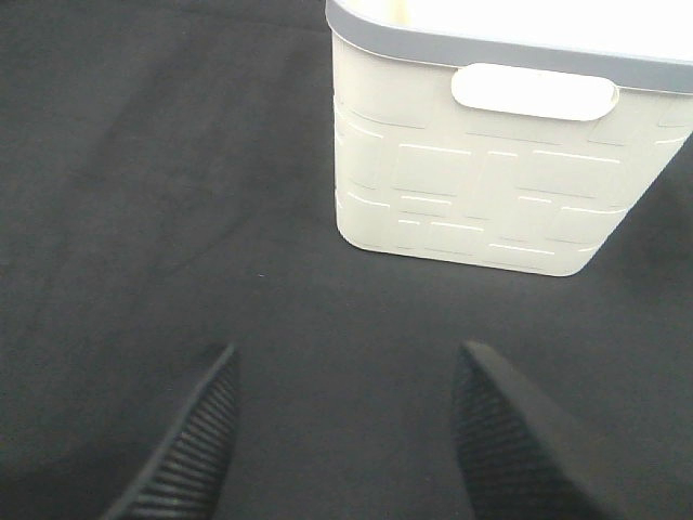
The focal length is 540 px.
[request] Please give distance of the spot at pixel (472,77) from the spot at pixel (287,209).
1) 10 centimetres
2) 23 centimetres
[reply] 2
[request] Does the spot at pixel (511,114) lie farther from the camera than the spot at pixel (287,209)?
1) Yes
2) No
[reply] 2
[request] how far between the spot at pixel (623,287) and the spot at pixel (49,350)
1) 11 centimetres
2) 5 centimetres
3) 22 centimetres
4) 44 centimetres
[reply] 4
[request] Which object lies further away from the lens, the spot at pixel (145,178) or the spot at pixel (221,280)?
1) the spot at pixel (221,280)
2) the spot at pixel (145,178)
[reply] 2
